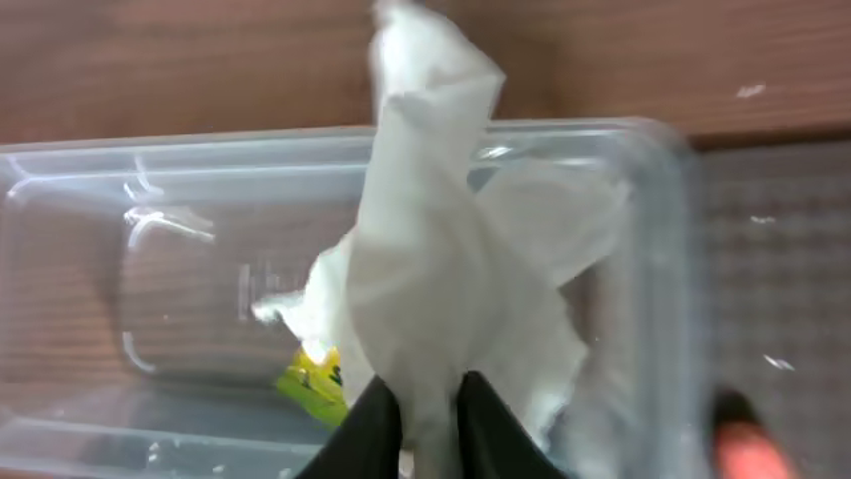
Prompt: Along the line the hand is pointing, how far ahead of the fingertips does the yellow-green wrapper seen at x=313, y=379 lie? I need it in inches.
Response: 2.9 in

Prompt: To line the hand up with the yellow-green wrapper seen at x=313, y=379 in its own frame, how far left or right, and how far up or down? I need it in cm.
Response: Left by 5.1 cm, down by 6.8 cm

